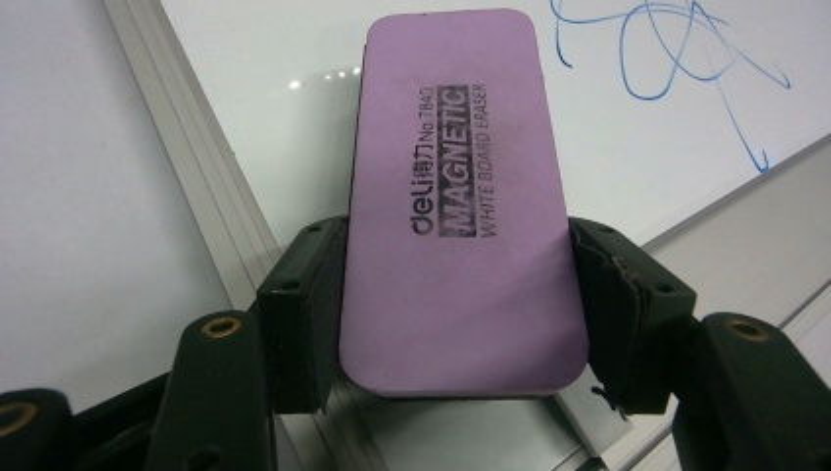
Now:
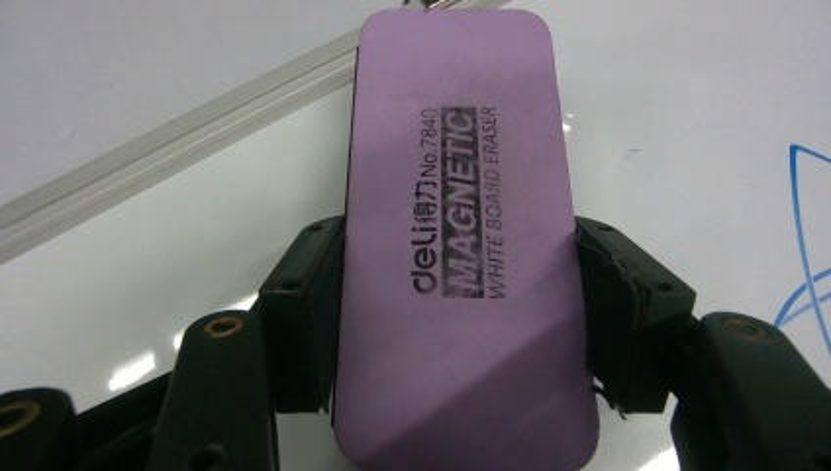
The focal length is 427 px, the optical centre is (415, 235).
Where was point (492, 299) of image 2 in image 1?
moved
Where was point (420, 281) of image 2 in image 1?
moved
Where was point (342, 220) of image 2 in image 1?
on the gripper
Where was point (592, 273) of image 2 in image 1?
on the gripper
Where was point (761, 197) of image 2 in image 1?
out of view
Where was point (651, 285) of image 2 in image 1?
on the gripper
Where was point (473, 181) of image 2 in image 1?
moved
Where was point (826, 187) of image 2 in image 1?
out of view
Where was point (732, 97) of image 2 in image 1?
out of view
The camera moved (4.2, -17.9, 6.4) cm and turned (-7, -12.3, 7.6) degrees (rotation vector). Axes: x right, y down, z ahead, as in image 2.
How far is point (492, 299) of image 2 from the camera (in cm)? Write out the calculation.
In image 1: it moved, so can't triangulate
Estimated depth ≈ 8.1 cm
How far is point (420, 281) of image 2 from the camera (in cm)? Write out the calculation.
In image 1: it moved, so can't triangulate
Estimated depth ≈ 8.2 cm
